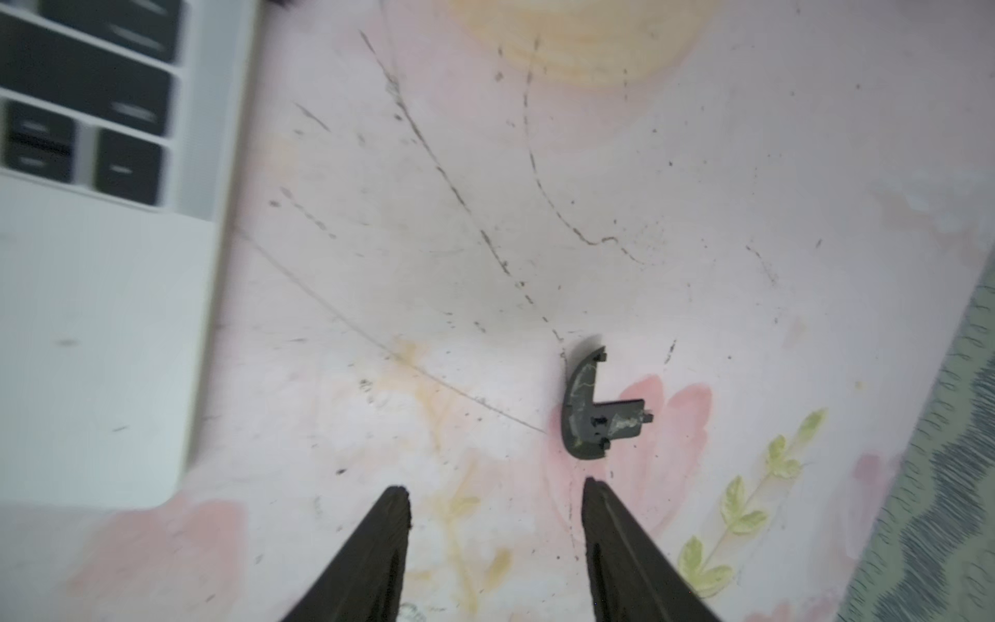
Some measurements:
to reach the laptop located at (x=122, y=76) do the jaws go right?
no
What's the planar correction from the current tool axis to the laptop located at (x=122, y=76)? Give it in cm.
left: 10, up: 10
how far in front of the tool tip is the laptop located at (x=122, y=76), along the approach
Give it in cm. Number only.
5
